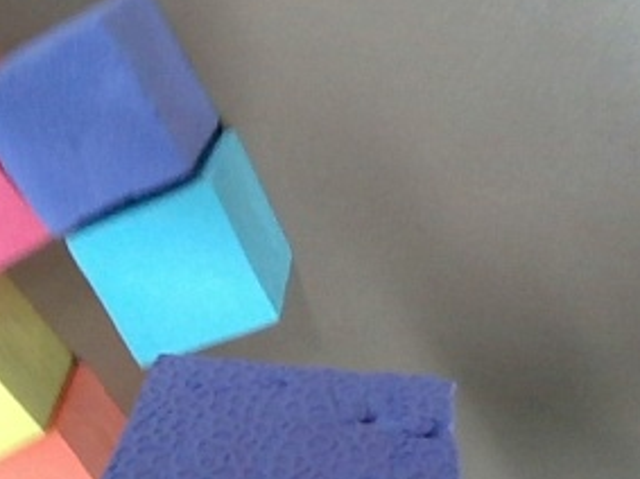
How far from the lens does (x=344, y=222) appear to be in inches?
14.67

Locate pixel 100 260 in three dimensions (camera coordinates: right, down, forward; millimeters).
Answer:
(-81, 8, 324)

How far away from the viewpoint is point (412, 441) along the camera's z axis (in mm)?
155

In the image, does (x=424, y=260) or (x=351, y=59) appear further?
(x=424, y=260)

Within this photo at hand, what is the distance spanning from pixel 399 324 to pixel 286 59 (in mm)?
126

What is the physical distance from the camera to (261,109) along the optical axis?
1.164 feet

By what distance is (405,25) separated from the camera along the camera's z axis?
1.107ft

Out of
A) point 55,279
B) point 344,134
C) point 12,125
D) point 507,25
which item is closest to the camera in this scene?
point 12,125

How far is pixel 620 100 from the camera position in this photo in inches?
13.52

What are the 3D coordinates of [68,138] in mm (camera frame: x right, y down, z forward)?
(-85, -34, 302)

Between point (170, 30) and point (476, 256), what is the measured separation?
6.07 inches

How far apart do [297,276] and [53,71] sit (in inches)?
5.51

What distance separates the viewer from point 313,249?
379 mm

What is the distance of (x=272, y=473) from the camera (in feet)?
0.475

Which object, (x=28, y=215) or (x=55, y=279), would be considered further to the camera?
(x=55, y=279)

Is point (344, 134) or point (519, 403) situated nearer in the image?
point (344, 134)

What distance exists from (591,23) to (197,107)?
0.493ft

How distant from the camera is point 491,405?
407 mm

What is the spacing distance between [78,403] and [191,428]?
0.248m

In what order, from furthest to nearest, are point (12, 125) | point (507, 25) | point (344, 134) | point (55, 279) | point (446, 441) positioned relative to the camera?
1. point (55, 279)
2. point (344, 134)
3. point (507, 25)
4. point (12, 125)
5. point (446, 441)

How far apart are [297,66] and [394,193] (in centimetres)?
6.5

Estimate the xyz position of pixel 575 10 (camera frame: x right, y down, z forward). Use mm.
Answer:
(94, -84, 331)

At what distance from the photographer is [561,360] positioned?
39.3 cm
